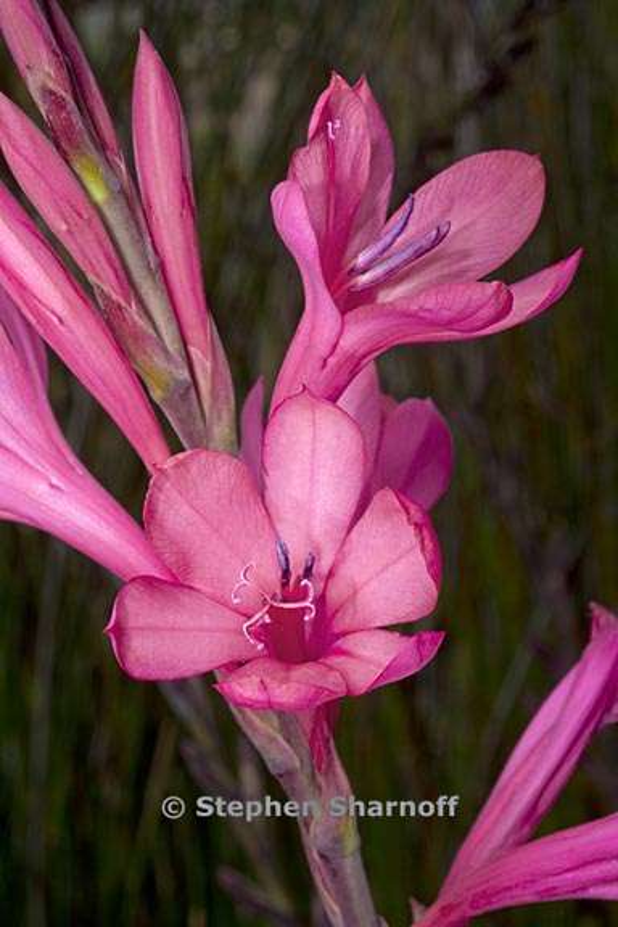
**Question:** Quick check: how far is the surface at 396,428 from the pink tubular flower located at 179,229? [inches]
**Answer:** ~1.7 inches

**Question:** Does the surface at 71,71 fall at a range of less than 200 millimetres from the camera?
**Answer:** No.

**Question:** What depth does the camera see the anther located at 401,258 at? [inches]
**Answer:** 10.8 inches from the camera.

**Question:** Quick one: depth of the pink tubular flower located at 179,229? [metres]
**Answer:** Estimated at 0.269 metres.

